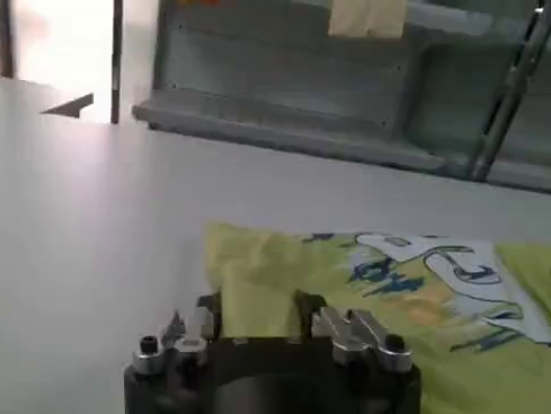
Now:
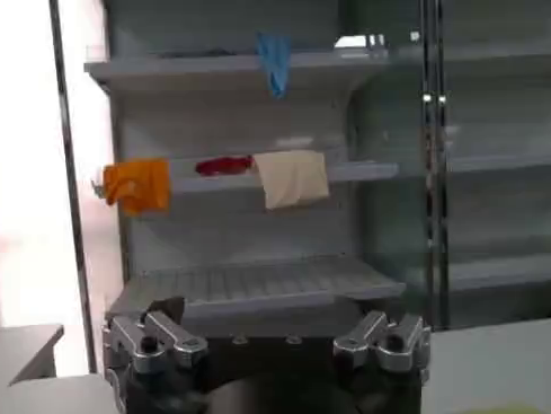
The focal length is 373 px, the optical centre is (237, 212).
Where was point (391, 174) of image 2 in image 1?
[479, 31]
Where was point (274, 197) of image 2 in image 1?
[341, 21]
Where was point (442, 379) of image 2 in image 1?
[483, 210]
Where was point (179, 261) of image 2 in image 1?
[212, 85]
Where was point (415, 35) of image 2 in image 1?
out of view
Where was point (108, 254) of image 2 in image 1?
[139, 60]
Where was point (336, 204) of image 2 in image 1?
[393, 67]
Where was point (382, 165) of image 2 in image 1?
[473, 18]
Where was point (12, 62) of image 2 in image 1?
out of view
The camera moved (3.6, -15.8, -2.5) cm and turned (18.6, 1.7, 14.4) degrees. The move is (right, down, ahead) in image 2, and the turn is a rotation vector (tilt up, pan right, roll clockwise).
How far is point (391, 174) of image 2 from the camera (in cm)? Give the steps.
Same point in image 1: (479, 31)
Lens distortion: small
Corrected for the turn = (479, 31) rotated by (-18.6, -1.7, -14.4) degrees = (406, 120)
Disparity in y = 120 − 174 = -54 px
Pixels from centre = 120 − 212 = -92 px
Depth = (focal length × move down − pixels from centre × move ahead) / disparity = (373 × (-15.8) − (-92) × (-2.5)) / (-54) = (-5893.4 − 230) / (-54) = -6123.4 / (-54) = 113.4 cm
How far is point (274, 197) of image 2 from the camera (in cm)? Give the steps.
Same point in image 1: (341, 21)
Lens distortion: small
Corrected for the turn = (341, 21) rotated by (-18.6, -1.7, -14.4) degrees = (288, 140)
Disparity in y = 140 − 197 = -57 px
Pixels from centre = 140 − 212 = -72 px
Depth = (focal length × move down − pixels from centre × move ahead) / disparity = (373 × (-15.8) − (-72) × (-2.5)) / (-57) = (-5893.4 − 180) / (-57) = -6073.4 / (-57) = 106.6 cm
